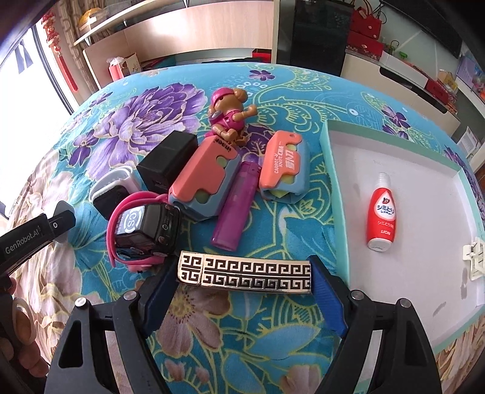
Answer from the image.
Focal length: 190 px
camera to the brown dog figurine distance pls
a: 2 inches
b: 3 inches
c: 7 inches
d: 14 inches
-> c
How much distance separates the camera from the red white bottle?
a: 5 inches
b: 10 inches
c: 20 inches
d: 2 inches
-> a
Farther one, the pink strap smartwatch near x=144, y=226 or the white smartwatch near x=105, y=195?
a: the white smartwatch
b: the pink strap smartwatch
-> a
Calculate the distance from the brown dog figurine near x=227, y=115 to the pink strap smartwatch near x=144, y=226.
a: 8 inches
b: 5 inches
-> b
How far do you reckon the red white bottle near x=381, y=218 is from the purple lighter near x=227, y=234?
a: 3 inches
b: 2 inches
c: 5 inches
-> c
